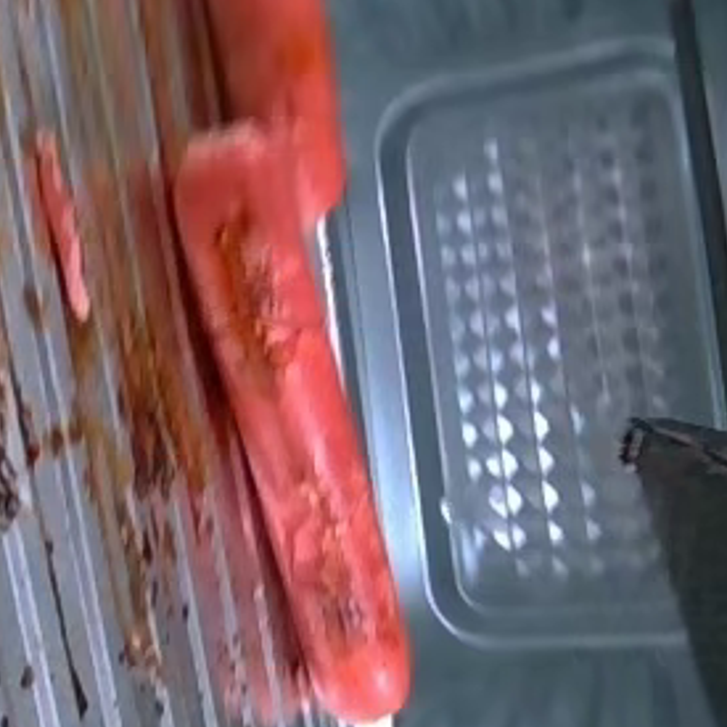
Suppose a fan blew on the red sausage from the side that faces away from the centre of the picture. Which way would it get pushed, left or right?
Right

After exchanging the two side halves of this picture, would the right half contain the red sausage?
Yes

